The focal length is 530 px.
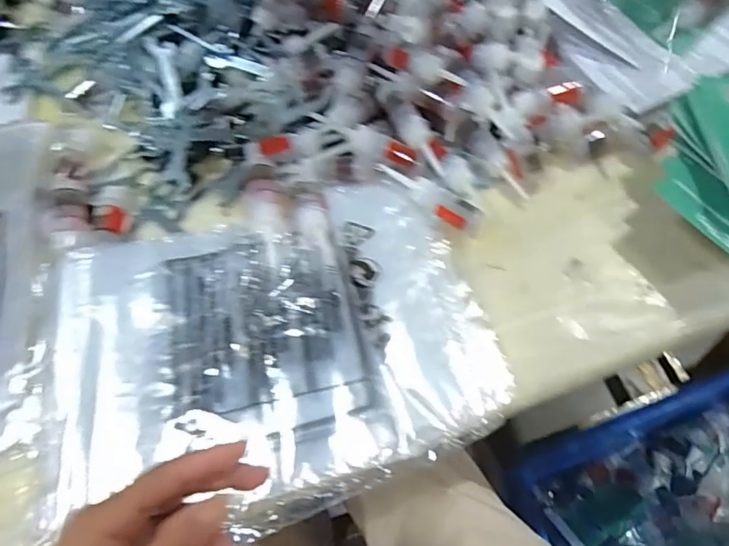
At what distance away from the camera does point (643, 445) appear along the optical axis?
2.663ft

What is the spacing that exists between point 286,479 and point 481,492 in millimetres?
190

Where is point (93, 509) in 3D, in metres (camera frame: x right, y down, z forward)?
(-0.129, 0.116, 0.286)

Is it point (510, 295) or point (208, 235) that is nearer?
point (510, 295)

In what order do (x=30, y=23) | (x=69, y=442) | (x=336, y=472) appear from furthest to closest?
(x=30, y=23) → (x=69, y=442) → (x=336, y=472)

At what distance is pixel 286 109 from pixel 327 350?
272 millimetres

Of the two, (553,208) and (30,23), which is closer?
(553,208)

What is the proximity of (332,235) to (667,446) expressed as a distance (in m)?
0.672

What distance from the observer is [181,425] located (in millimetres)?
442

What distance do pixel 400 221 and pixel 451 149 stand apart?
0.328 feet

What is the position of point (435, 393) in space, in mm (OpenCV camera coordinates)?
(56, 92, 407)

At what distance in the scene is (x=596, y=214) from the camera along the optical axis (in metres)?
0.464

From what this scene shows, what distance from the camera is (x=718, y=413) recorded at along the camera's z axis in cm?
77.2

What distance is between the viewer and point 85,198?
0.551 meters

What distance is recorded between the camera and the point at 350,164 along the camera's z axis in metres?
0.511

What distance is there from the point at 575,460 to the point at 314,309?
0.579m

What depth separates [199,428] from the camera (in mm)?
439

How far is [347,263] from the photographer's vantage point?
1.557 feet

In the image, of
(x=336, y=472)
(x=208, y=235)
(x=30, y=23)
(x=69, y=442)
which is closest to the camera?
(x=336, y=472)

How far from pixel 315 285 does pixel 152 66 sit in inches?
12.30

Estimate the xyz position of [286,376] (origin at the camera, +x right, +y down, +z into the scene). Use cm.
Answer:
(-6.0, 8.4, 44.9)

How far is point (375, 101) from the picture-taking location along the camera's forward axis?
532mm

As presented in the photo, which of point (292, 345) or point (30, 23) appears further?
point (30, 23)
